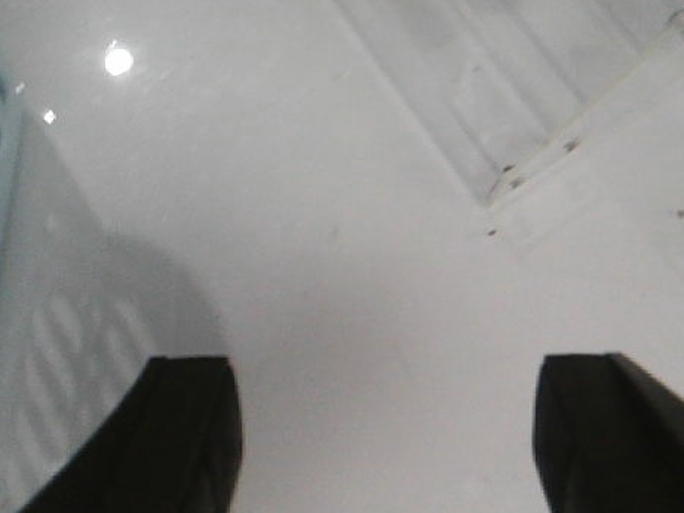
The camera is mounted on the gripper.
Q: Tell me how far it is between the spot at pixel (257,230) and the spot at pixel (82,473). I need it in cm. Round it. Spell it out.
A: twenty-four centimetres
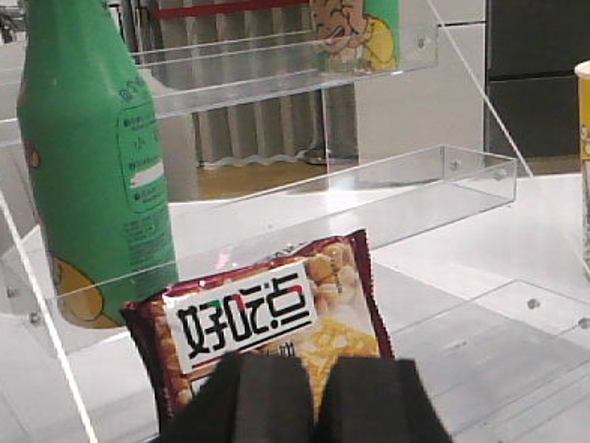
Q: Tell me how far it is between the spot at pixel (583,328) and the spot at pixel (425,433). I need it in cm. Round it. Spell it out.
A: forty-seven centimetres
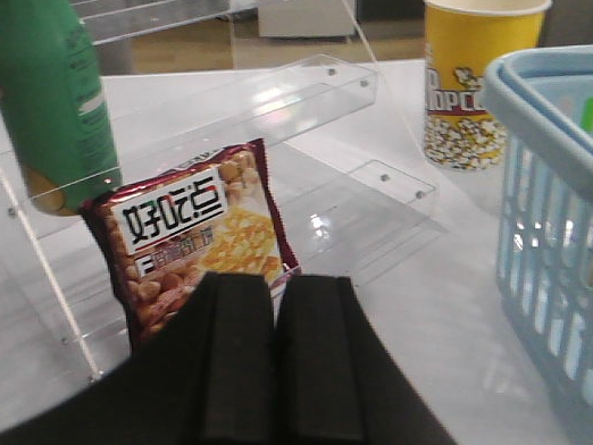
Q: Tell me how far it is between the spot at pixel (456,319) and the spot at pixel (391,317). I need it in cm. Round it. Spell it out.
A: five centimetres
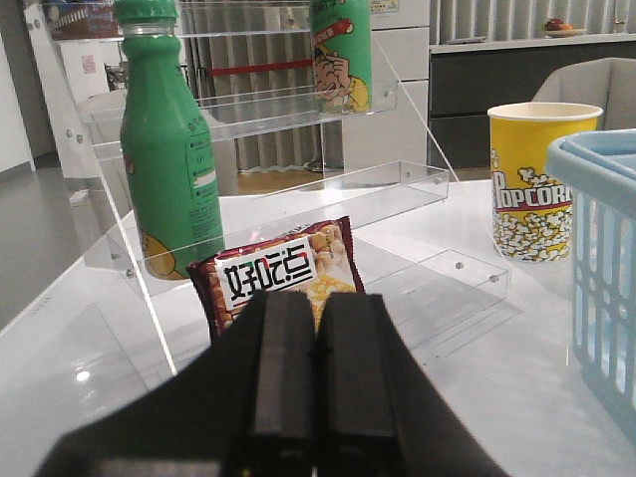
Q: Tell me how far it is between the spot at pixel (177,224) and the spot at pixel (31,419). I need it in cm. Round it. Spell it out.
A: twenty centimetres
